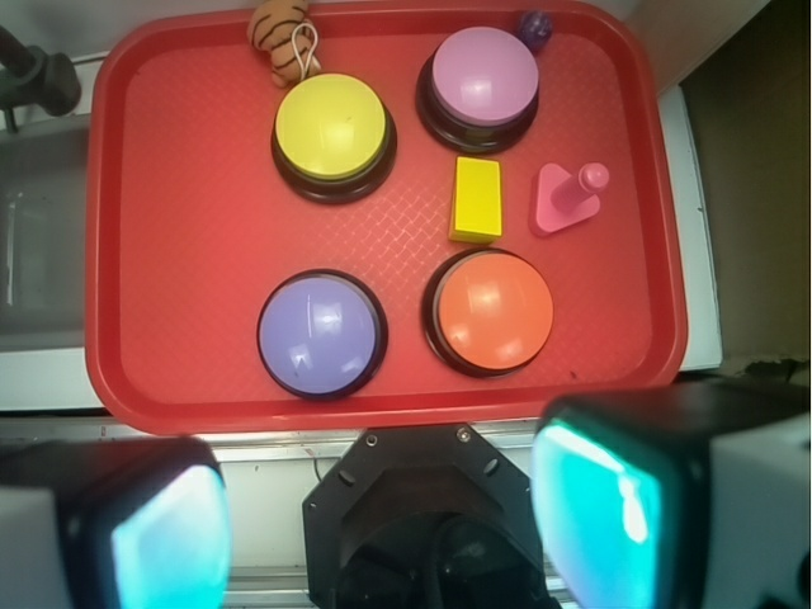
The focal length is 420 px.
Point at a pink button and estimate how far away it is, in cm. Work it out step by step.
Pixel: (478, 86)
Opposite edges: (430, 76), (538, 76)
Size in pixels = 538 - 430 = 108 px
Real size ≈ 7.1 cm
Distance from the camera = focal length * real size / size in pixels = 420 * 7.1 / 108 = 27.6 cm
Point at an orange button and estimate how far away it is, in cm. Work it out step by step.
Pixel: (490, 311)
Opposite edges: (451, 267), (537, 353)
Size in pixels = sqrt((537 - 451)^2 + (353 - 267)^2) = 122 px
Real size ≈ 7.4 cm
Distance from the camera = focal length * real size / size in pixels = 420 * 7.4 / 122 = 25.5 cm
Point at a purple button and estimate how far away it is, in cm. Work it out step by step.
Pixel: (321, 335)
Opposite edges: (258, 334), (386, 334)
Size in pixels = 386 - 258 = 128 px
Real size ≈ 7.8 cm
Distance from the camera = focal length * real size / size in pixels = 420 * 7.8 / 128 = 25.6 cm
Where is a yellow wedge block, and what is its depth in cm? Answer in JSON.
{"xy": [476, 198], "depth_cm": 27.1}
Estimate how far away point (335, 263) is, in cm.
28.4
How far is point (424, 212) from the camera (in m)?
0.286
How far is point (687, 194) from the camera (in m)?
0.305
